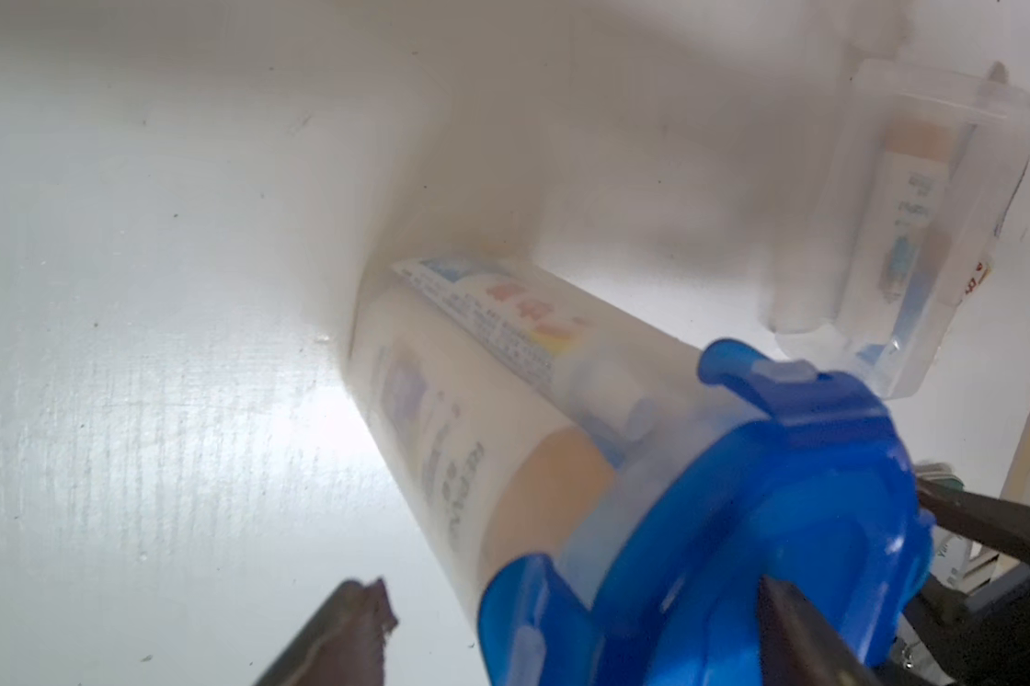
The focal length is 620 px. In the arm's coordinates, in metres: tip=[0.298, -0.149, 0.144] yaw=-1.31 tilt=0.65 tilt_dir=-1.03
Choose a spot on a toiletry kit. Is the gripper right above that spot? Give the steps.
Toiletry kit: at (452, 401)
Spot straight below the gripper: (567, 610)
Error right in the picture ≈ 0.007 m, ignoring height (the point only appears left of the landing spot because of the viewpoint)
Error up in the picture ≈ 0.007 m
Picture right, in the arm's axes = (cos(yaw), sin(yaw)) = (cos(-1.31), sin(-1.31)) = (0.258, -0.966)
Picture up, in the arm's axes = (-sin(yaw), cos(yaw)) = (0.966, 0.258)
Move = error right · picture right + error up · picture up = 0.007 · (0.258, -0.966) + 0.007 · (0.966, 0.258) = (0.009, -0.005) m
Goal = tip + move = (0.298, -0.149) + (0.009, -0.005) = (0.307, -0.154) m
Distance to move = √(0.009² + (-0.005)²) = 0.010 m
Lined up (within 0.02 m)? 0.010 < 0.02, so yes
